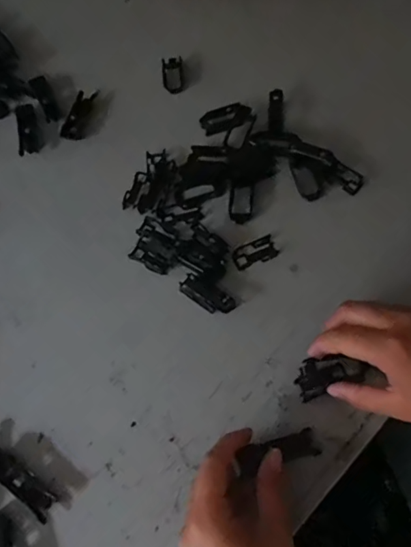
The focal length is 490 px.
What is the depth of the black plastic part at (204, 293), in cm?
41.9
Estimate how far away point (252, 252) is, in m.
0.436
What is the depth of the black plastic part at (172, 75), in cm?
54.0
